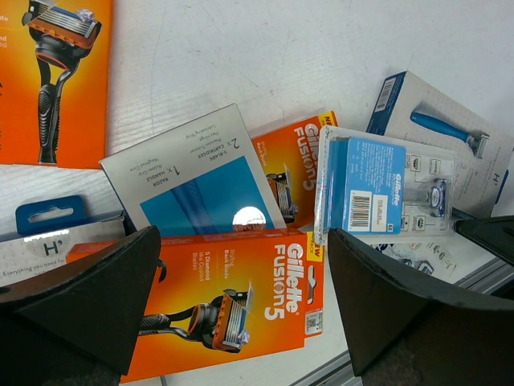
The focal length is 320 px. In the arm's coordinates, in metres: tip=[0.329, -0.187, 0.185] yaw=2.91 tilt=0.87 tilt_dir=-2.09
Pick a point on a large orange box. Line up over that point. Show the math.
Large orange box: at (234, 297)
Going straight down, the gripper lands at: (208, 209)
Offset right in the image ~ 0.017 m
Offset up in the image ~ -0.066 m
Image right, in the arm's axes = (cos(yaw), sin(yaw)) = (cos(2.91), sin(2.91)) = (-0.973, 0.230)
Image up, in the arm's axes = (-sin(yaw), cos(yaw)) = (-0.230, -0.973)
Move = offset right * image right + offset up * image up = 0.017 * (-0.973, 0.230) + (-0.066) * (-0.230, -0.973) = (-0.001, 0.068) m
New position = tip + move = (0.329, -0.187) + (-0.001, 0.068) = (0.328, -0.119) m
Length of the move = sqrt((-0.001)**2 + 0.068**2) = 0.068 m
Lined up before the move (within 0.02 m)? 0.068 >= 0.02, so no
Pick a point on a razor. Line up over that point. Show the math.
Razor: at (65, 35)
Going straight down, the gripper lands at: (208, 209)
Offset right in the image ~ -0.107 m
Offset up in the image ~ 0.134 m
Image right, in the arm's axes = (cos(yaw), sin(yaw)) = (cos(2.91), sin(2.91)) = (-0.973, 0.230)
Image up, in the arm's axes = (-sin(yaw), cos(yaw)) = (-0.230, -0.973)
Move = offset right * image right + offset up * image up = -0.107 * (-0.973, 0.230) + 0.134 * (-0.230, -0.973) = (0.073, -0.155) m
New position = tip + move = (0.329, -0.187) + (0.073, -0.155) = (0.402, -0.342) m
Length of the move = sqrt(0.073**2 + (-0.155)**2) = 0.171 m
Lined up before the move (within 0.02 m)? 0.171 >= 0.02, so no
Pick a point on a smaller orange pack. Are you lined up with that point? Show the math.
Smaller orange pack: at (286, 150)
Going straight down, the gripper lands at: (208, 209)
Offset right in the image ~ 0.080 m
Offset up in the image ~ 0.052 m
Image right, in the arm's axes = (cos(yaw), sin(yaw)) = (cos(2.91), sin(2.91)) = (-0.973, 0.230)
Image up, in the arm's axes = (-sin(yaw), cos(yaw)) = (-0.230, -0.973)
Move = offset right * image right + offset up * image up = 0.080 * (-0.973, 0.230) + 0.052 * (-0.230, -0.973) = (-0.090, -0.032) m
New position = tip + move = (0.329, -0.187) + (-0.090, -0.032) = (0.239, -0.219) m
Length of the move = sqrt((-0.090)**2 + (-0.032)**2) = 0.096 m
Lined up (within 0.02 m)? 0.096 >= 0.02, so no
